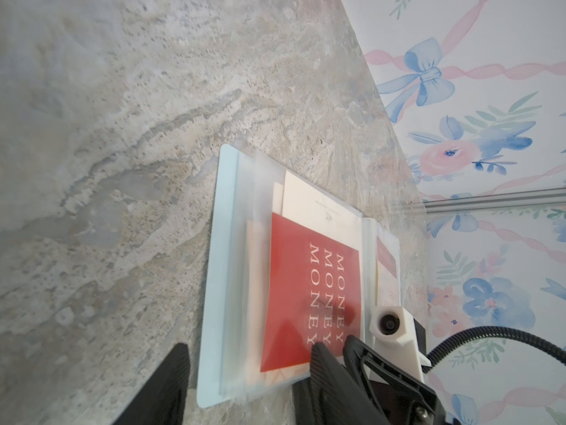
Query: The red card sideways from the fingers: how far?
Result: 5.3 centimetres to the right
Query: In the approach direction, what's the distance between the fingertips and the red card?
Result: 8.6 centimetres
